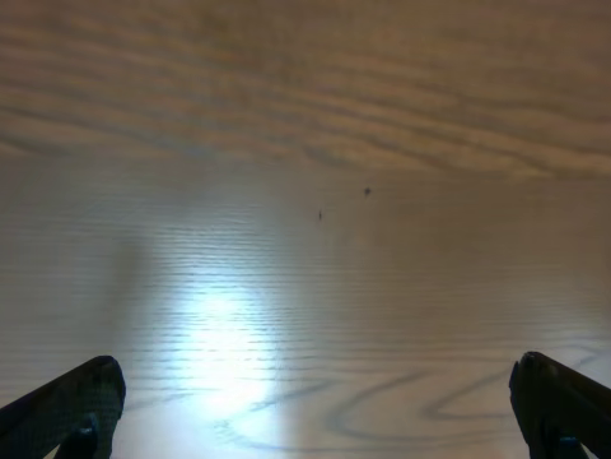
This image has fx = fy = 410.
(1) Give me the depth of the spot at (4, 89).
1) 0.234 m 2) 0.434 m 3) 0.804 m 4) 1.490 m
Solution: 1
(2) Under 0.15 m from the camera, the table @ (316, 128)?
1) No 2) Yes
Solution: 1
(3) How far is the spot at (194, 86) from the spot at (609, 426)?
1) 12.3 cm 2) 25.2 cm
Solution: 2
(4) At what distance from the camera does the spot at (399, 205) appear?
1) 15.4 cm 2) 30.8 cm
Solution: 2
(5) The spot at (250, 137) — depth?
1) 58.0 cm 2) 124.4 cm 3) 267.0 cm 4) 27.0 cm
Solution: 4
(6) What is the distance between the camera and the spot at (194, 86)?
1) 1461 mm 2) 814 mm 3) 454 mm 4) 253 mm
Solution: 4
